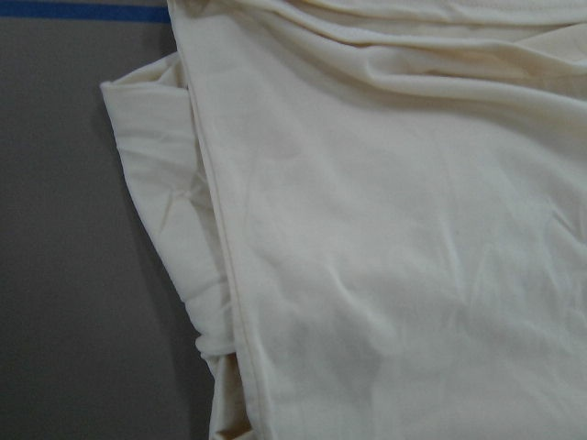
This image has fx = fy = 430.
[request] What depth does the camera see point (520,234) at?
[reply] approximately 22.6 cm
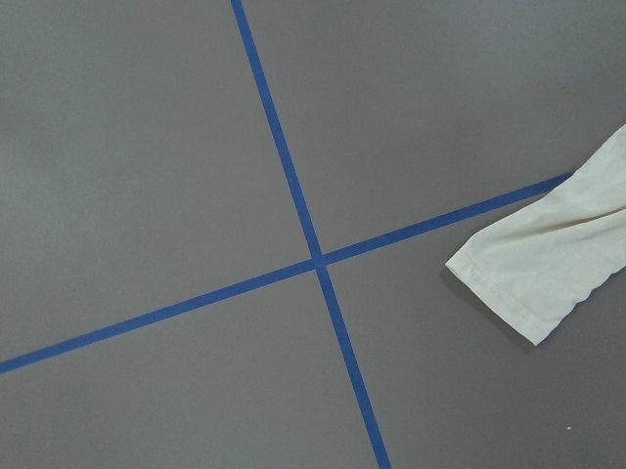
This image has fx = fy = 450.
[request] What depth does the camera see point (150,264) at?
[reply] approximately 42.4 cm
